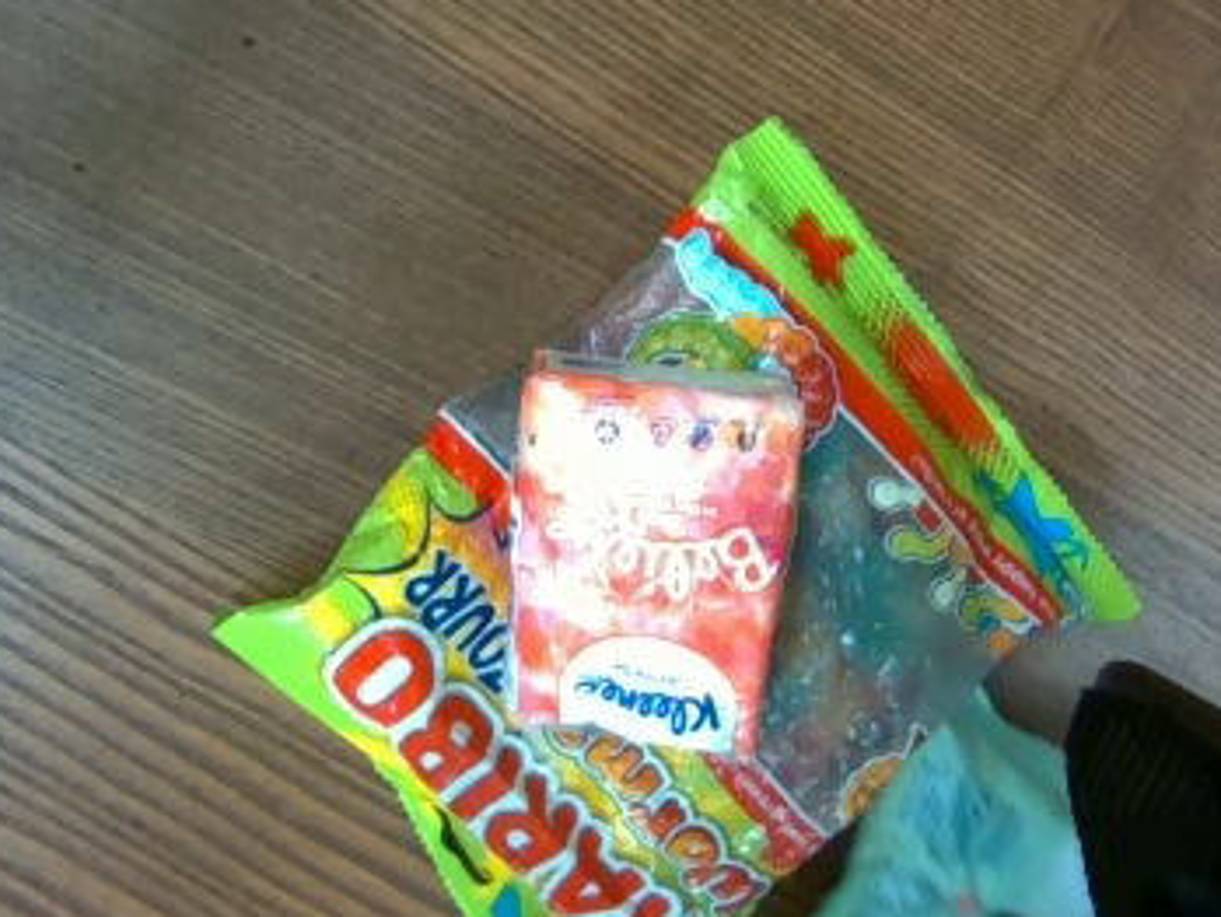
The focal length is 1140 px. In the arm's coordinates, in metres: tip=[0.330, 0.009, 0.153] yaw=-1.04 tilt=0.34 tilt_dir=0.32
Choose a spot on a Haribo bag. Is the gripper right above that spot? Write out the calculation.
Haribo bag: pixel (607, 845)
Spot straight below the gripper: (459, 383)
Gap right in the picture ≈ 0.033 m
Gap up in the picture ≈ -0.098 m
Picture right, in the arm's axes = (cos(yaw), sin(yaw)) = (cos(-1.04), sin(-1.04)) = (0.506, -0.862)
Picture up, in the arm's axes = (-sin(yaw), cos(yaw)) = (0.862, 0.506)
Move = gap right * picture right + gap up * picture up = 0.033 * (0.506, -0.862) + (-0.098) * (0.862, 0.506) = (-0.068, -0.078) m
Target = tip + move = (0.330, 0.009) + (-0.068, -0.078) = (0.262, -0.069) m
Length of the move = sqrt((-0.068)^2 + (-0.078)^2) = 0.103 m
Lined up (within 0.02 m)? 0.103 >= 0.02, so no
